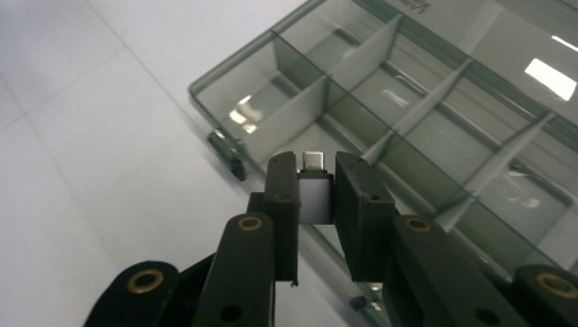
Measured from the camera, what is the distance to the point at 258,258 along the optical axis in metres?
0.06

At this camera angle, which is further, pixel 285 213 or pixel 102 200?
pixel 102 200

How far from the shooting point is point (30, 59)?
0.803 ft

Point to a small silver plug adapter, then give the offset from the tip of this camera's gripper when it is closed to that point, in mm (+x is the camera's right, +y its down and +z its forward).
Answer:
[314, 200], offset (0, 4, -14)

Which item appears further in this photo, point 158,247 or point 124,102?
point 124,102

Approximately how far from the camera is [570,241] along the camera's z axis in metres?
0.16

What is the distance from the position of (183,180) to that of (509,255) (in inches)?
7.40

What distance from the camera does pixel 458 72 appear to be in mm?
160

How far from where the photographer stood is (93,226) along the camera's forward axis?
18.9 centimetres

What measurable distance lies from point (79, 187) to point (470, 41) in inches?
11.63

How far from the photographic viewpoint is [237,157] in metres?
0.16

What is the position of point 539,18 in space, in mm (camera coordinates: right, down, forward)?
(186, -108, 218)

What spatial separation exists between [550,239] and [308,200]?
0.514ft

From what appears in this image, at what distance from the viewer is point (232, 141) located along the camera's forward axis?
15.6cm

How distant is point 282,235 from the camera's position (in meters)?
0.08

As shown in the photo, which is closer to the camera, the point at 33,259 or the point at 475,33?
the point at 33,259

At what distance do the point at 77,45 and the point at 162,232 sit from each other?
0.18 metres

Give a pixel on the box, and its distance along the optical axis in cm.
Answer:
[411, 115], 15.2 cm

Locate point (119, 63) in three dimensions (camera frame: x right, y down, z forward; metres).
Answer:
(-0.135, -0.081, 0.236)
